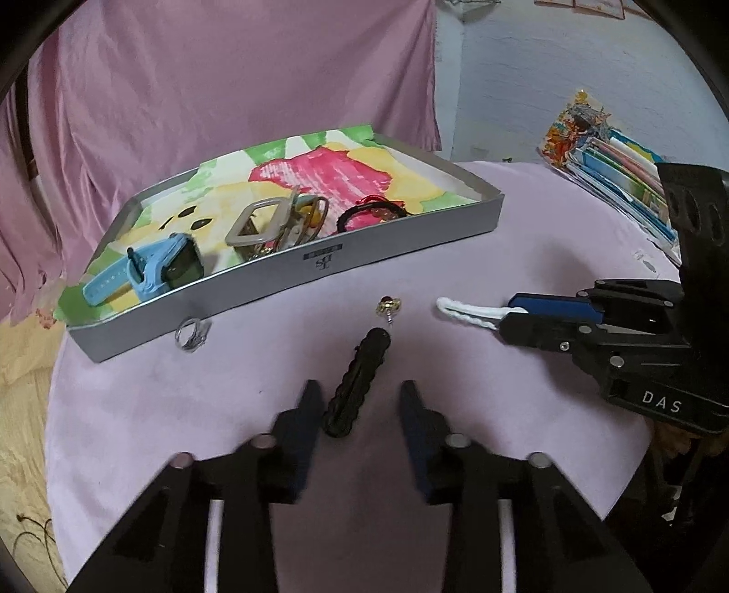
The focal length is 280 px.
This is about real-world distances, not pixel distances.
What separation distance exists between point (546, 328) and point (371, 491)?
11.3 centimetres

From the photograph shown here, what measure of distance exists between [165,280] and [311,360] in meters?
0.097

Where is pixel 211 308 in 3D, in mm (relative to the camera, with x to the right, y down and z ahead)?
(-88, -6, 149)

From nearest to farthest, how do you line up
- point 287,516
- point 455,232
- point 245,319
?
point 287,516 → point 245,319 → point 455,232

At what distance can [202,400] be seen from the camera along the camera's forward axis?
0.121 m

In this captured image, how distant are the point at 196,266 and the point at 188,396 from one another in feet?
0.280

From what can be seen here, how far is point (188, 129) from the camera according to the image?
0.612 m

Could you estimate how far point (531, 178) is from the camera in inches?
13.51

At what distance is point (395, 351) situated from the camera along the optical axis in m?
0.144

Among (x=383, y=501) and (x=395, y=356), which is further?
(x=395, y=356)

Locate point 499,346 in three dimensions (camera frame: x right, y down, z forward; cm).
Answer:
(7.9, 1.7, 14.5)

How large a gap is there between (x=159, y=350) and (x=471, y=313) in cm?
18.6

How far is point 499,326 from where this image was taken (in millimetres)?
145

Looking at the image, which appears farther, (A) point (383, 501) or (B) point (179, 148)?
(B) point (179, 148)

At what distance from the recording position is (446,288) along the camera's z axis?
0.174 meters

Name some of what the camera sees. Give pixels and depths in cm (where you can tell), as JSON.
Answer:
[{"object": "blue watch", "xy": [155, 269], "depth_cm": 12.3}, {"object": "small gold earring", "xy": [388, 304], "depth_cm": 15.5}, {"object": "tray", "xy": [366, 245], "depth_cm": 16.8}, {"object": "black hair tie", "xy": [369, 212]}, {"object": "counter", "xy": [524, 260], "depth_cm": 19.9}, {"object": "silver ring", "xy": [192, 333]}]

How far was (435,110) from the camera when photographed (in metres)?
1.039

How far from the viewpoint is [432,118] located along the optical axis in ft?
3.247
